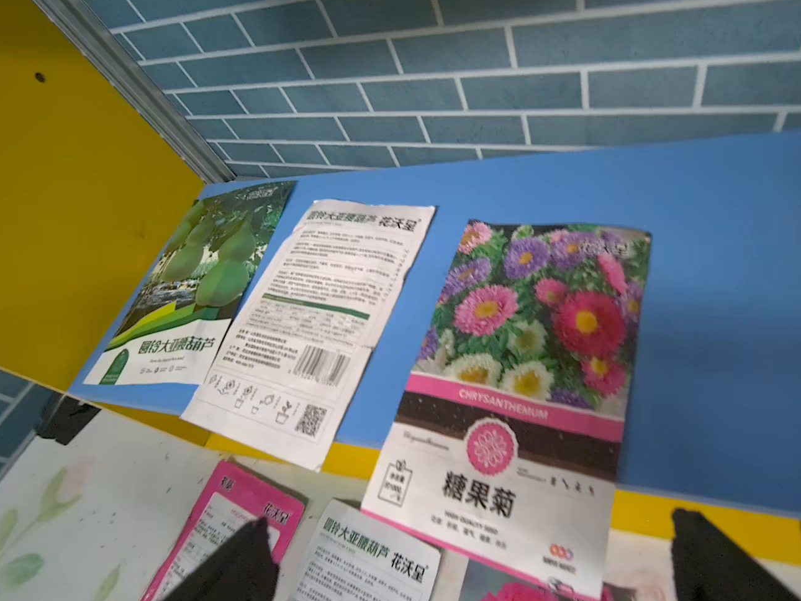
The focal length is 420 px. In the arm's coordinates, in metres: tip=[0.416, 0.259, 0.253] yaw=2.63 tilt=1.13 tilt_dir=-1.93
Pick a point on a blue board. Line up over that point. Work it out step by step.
Blue board: pixel (775, 421)
Going straight down, the gripper lands at: (532, 576)
Offset right in the picture ≈ 0.107 m
Offset up in the picture ≈ 0.050 m
Picture right, in the arm's axes = (cos(yaw), sin(yaw)) = (cos(2.63), sin(2.63)) = (-0.872, 0.490)
Picture up, in the arm's axes = (-sin(yaw), cos(yaw)) = (-0.490, -0.872)
Move = offset right × picture right + offset up × picture up = 0.107 × (-0.872, 0.490) + 0.050 × (-0.490, -0.872) = (-0.118, 0.009) m
Goal = tip + move = (0.416, 0.259) + (-0.118, 0.009) = (0.298, 0.268) m
Length of the move = √((-0.118)² + 0.009²) = 0.118 m
Lined up already (within 0.02 m)? 0.118 ≥ 0.02, so no
